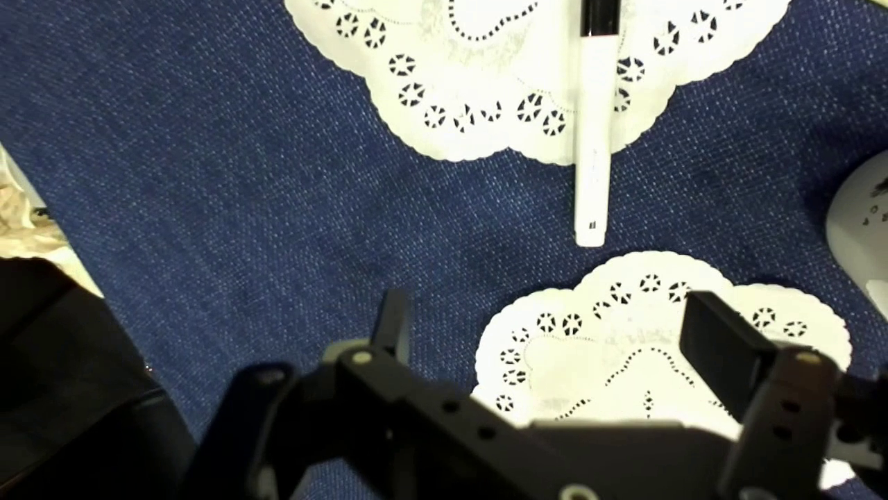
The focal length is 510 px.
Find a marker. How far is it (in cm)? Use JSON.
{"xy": [587, 174], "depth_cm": 26.0}
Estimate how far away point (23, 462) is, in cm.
157.2
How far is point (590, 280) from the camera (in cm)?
28.8
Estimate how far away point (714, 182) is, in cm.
26.0
